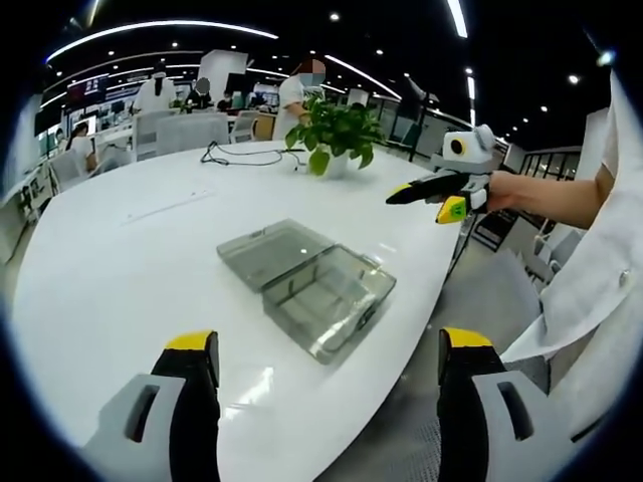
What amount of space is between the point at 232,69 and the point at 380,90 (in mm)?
3720

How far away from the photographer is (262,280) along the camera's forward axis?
269mm

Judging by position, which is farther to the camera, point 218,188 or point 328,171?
point 328,171

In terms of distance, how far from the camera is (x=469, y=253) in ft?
6.677

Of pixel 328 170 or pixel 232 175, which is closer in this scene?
pixel 232 175

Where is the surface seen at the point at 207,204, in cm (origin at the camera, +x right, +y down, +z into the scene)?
(-28.8, -8.6, 45.4)

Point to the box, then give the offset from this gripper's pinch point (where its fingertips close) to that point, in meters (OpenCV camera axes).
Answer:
(308, 276), offset (-0.029, -0.003, 0.199)

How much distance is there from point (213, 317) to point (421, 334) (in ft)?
0.976

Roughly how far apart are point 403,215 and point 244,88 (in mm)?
3713

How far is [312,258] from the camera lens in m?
0.307

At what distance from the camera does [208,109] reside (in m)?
2.691

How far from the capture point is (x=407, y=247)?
1.545 ft

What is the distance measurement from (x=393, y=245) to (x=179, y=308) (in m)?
0.435

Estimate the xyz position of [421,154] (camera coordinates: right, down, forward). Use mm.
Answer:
(2511, -2247, 4835)

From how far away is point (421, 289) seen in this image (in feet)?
1.173

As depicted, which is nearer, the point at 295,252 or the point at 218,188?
the point at 295,252

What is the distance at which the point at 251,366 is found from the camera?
19.6 cm

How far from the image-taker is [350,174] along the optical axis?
2.891ft
